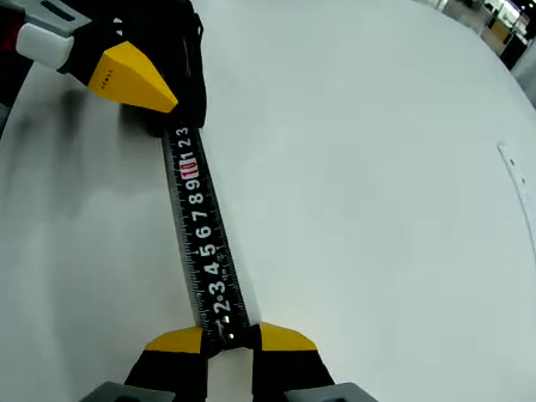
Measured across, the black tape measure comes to 2.3 cm.
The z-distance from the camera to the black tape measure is 11.8 cm.
